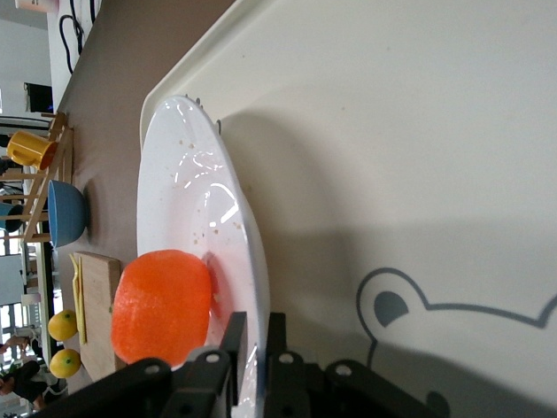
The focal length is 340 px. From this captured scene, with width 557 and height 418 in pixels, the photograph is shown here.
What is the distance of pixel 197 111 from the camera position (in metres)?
0.187

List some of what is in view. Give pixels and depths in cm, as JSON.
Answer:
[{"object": "orange", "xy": [162, 306], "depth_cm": 18.3}]

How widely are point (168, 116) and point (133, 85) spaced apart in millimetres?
231

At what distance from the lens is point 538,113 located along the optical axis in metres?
0.098

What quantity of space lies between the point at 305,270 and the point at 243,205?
0.191 ft

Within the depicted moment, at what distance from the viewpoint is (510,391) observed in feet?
0.351

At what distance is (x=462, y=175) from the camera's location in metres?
0.116

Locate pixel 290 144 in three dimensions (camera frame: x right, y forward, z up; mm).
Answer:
(6, 185, 35)

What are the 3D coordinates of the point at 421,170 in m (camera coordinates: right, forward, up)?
(0.053, 0.128, 0.014)

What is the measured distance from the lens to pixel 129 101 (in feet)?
1.378

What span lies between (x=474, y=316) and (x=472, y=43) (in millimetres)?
91

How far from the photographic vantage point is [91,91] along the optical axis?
58.7cm

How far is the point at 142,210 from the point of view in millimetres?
268

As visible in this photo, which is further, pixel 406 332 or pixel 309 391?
pixel 406 332

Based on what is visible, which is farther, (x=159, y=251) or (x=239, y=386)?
(x=159, y=251)

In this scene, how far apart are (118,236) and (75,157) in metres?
0.365

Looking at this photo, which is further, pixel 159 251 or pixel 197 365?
pixel 159 251

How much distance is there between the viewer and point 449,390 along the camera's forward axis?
0.401ft
